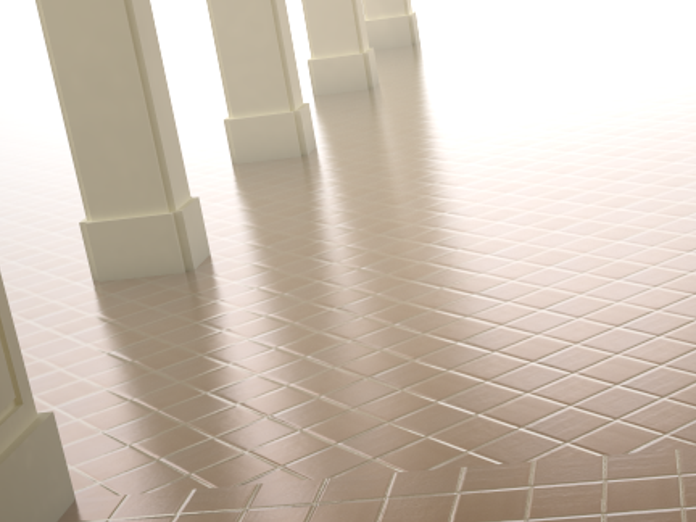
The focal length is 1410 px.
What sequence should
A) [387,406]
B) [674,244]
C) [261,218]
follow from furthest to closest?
1. [261,218]
2. [674,244]
3. [387,406]

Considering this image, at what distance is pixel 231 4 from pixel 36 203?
256 centimetres

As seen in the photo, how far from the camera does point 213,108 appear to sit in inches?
691

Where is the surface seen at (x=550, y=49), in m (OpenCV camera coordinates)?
(2.59, -2.69, 18.14)

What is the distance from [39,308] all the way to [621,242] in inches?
153

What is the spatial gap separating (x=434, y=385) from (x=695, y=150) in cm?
502

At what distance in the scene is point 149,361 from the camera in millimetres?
8066

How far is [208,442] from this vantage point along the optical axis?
6.69 meters

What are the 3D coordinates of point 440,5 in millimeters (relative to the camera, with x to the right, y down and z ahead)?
(1701, -4595, 25980)

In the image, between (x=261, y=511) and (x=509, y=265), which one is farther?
(x=509, y=265)

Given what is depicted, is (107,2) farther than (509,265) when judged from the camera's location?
Yes

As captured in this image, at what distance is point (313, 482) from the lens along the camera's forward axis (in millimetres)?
6022

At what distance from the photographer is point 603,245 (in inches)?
350

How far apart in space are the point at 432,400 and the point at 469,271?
2182 mm

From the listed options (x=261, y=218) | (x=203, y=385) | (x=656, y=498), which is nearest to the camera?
(x=656, y=498)

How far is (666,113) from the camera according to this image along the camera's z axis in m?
12.8

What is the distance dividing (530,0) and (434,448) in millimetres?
19188

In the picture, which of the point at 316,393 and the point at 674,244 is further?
the point at 674,244

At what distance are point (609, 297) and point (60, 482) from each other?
328cm

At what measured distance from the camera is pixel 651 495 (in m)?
5.34

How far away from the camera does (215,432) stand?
268 inches

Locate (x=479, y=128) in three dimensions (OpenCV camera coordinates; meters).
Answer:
(1.26, -1.26, 13.53)

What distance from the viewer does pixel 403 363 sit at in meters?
7.33
